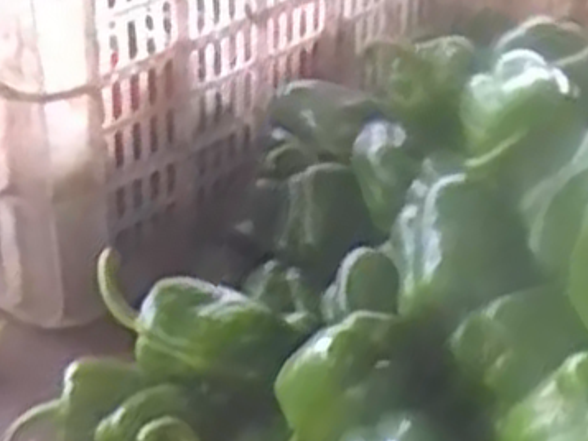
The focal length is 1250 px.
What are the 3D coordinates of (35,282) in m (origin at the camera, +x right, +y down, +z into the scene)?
(-0.182, 0.044, 0.874)

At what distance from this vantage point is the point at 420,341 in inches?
25.94

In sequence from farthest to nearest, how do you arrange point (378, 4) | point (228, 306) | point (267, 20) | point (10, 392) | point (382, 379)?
1. point (378, 4)
2. point (267, 20)
3. point (10, 392)
4. point (228, 306)
5. point (382, 379)

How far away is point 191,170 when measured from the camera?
91.4 centimetres

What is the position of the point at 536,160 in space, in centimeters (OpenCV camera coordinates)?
(13.2, -3.3, 70.1)

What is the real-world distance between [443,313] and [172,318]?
15.4 cm

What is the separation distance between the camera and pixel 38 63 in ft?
2.60

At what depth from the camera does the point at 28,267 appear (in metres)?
0.87

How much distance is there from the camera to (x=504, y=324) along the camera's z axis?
64.8 centimetres

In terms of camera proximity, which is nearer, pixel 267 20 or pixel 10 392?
pixel 10 392

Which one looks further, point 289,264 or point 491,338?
point 289,264

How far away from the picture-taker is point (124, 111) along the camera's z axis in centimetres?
86.4

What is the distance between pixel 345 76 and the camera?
3.482 ft

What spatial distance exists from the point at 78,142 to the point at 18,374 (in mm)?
160

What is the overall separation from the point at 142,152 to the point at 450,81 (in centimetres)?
22.2

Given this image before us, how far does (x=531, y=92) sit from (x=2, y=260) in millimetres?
402

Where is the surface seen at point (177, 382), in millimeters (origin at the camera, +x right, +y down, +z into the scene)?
(-66, 91, 710)

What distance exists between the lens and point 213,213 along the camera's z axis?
36.88 inches

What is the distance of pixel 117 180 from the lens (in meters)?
0.88

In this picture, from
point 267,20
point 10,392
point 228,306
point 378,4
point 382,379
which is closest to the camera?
point 382,379

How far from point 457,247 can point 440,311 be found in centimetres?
3.9

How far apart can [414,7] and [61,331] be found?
0.46m

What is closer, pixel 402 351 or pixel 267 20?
pixel 402 351
